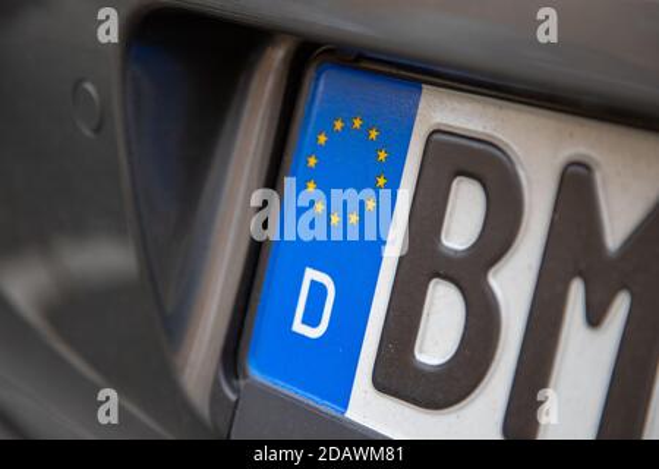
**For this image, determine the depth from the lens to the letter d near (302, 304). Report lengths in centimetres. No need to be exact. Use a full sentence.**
The distance from the camera to the letter d near (302, 304) is 51 cm.

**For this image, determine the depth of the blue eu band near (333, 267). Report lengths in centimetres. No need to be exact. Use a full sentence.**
The distance from the camera to the blue eu band near (333, 267) is 50 cm.

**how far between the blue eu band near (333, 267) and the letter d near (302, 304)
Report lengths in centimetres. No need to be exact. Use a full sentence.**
The 3D distance between the blue eu band near (333, 267) and the letter d near (302, 304) comes to 2 cm.

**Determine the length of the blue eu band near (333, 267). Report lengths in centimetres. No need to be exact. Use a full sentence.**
From one end to the other, the blue eu band near (333, 267) is roughly 10 cm.

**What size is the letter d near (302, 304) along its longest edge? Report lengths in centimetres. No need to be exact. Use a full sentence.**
Taking its longest dimension, the letter d near (302, 304) measures about 2 cm.

